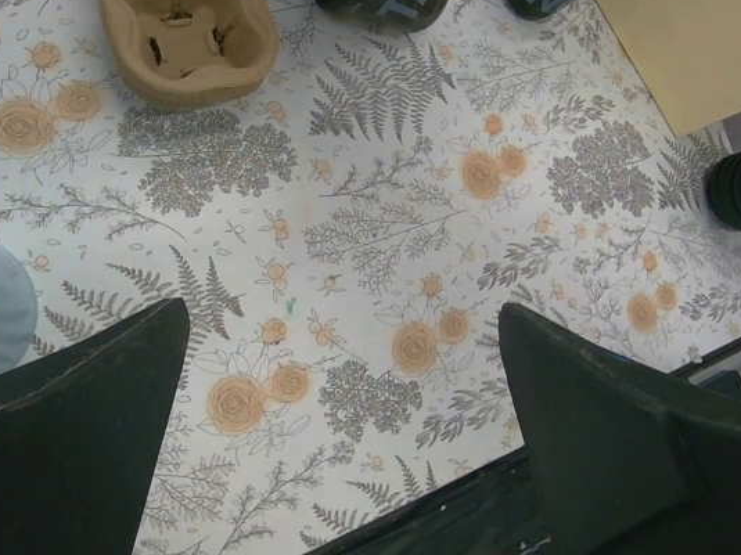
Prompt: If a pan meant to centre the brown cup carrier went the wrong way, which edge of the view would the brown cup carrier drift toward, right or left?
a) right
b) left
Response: b)

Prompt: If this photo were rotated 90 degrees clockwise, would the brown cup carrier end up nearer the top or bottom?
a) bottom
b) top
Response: b)

